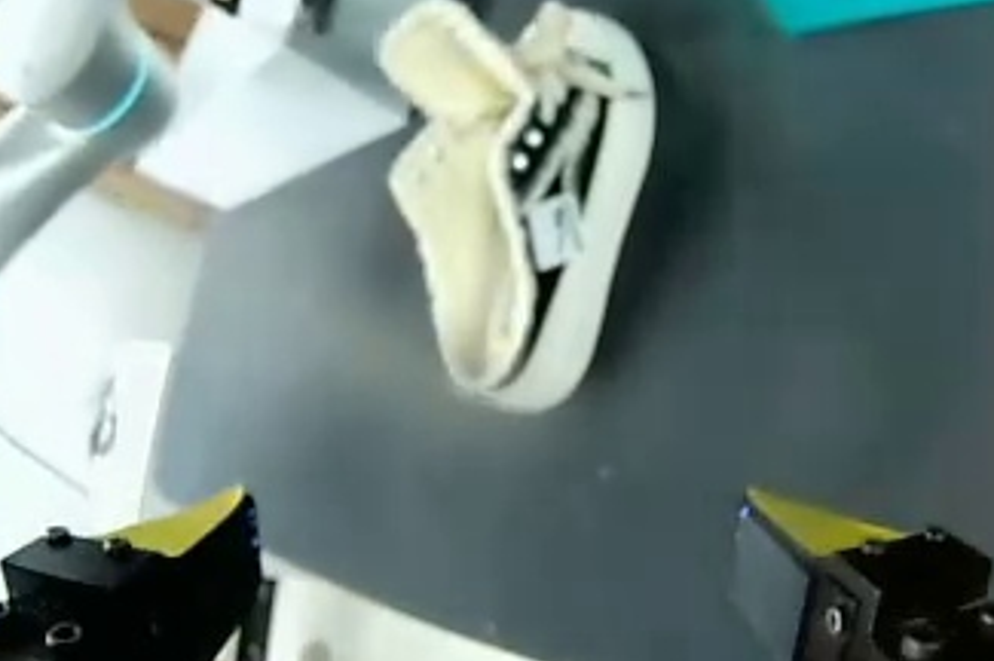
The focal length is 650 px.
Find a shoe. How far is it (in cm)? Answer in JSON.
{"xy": [515, 185], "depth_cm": 32.3}
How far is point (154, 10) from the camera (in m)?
1.384
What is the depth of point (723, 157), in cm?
34.5
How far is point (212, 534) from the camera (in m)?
0.089
